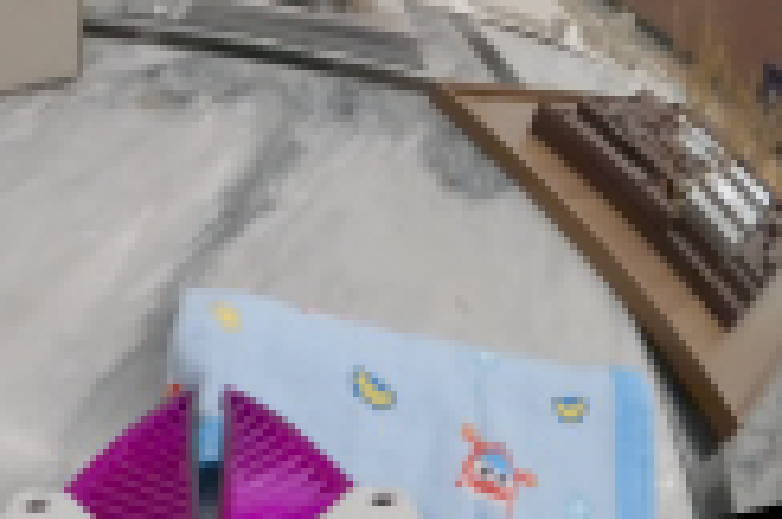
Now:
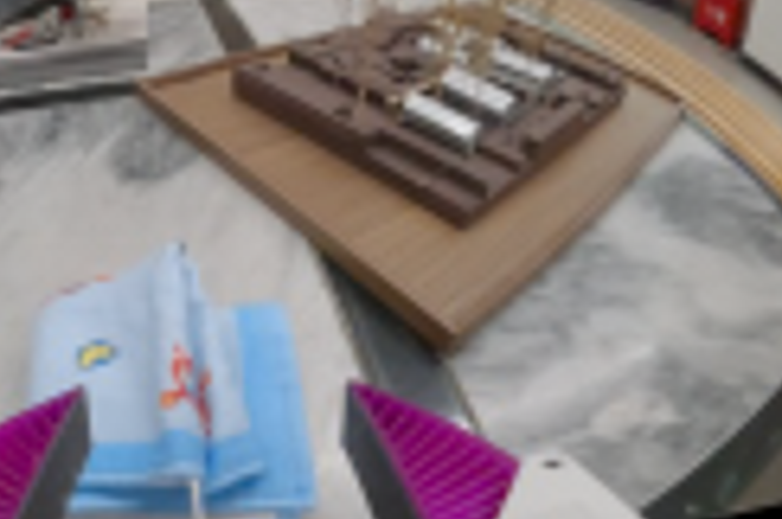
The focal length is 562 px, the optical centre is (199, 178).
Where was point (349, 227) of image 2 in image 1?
[658, 304]
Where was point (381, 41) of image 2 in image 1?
[651, 122]
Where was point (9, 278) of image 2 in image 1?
[345, 271]
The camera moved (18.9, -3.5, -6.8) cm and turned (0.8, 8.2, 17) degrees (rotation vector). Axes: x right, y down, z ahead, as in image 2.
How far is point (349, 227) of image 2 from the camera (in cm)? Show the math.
In image 1: (658, 304)
Lens distortion: too large to triangulate
Estimated depth ≈ 40.5 cm
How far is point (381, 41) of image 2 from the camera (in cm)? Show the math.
In image 1: (651, 122)
Lens distortion: too large to triangulate
Estimated depth ≈ 60.4 cm
